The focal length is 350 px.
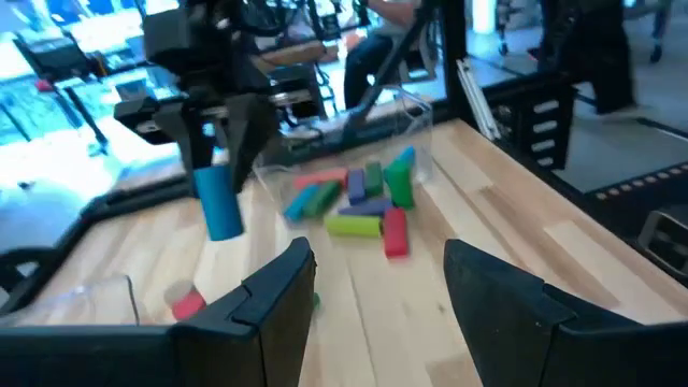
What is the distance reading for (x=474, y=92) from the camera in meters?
0.587

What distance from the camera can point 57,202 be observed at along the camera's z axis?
302.0 centimetres

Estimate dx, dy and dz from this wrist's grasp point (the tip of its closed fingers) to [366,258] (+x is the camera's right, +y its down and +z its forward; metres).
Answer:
(0.012, 0.053, 0.301)

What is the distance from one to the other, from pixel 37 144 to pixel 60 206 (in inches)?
56.55

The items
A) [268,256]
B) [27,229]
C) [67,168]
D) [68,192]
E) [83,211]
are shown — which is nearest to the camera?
[268,256]

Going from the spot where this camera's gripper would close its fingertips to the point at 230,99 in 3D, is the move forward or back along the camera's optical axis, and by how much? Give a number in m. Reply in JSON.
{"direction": "forward", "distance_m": 0.179}

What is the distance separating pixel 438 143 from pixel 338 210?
23.7 centimetres

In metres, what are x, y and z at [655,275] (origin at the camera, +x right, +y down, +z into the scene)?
(0.273, 0.070, 0.306)

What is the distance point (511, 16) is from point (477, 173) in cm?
395.7

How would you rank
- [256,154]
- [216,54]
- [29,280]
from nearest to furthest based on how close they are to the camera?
[216,54]
[256,154]
[29,280]

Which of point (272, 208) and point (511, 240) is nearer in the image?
point (511, 240)

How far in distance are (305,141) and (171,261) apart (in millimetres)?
314

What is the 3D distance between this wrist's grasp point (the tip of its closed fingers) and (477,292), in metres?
0.034

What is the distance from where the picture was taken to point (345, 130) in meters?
0.639

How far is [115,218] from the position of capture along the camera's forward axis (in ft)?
2.128

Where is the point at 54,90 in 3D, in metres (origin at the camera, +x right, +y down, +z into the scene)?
(-2.889, -1.045, 3.391)

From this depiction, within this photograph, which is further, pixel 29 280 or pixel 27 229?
pixel 27 229

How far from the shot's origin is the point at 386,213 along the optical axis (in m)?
0.446

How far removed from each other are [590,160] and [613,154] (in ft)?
0.378

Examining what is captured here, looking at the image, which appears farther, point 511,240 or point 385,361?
point 511,240

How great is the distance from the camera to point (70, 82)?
335.4 centimetres

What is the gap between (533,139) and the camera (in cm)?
68.8

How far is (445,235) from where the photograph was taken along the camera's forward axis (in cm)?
41.0

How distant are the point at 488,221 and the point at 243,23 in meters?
0.341

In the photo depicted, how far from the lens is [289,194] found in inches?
22.69

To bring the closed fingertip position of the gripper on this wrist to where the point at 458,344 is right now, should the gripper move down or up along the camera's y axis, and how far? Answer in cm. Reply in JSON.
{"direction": "down", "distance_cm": 10.8}

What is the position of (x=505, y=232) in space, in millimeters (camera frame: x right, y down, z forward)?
(179, 40, 392)
